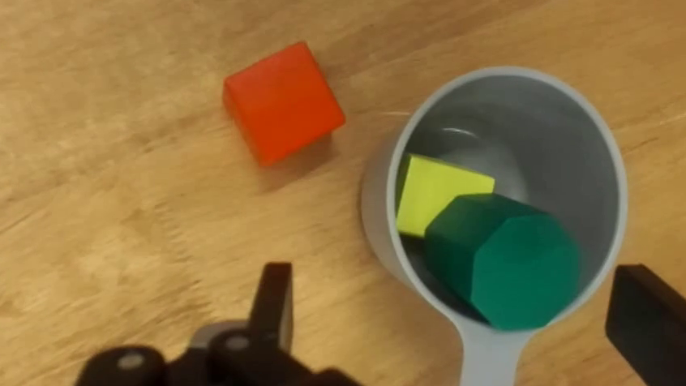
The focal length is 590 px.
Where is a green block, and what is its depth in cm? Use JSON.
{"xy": [503, 261], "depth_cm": 17.8}
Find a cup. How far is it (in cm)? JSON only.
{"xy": [508, 123], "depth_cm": 23.1}
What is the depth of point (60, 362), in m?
0.218
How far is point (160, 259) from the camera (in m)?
0.225
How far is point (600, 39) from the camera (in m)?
0.267
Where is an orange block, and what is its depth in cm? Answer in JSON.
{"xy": [280, 100], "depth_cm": 20.6}
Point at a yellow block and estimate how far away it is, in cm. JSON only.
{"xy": [439, 180], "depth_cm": 21.4}
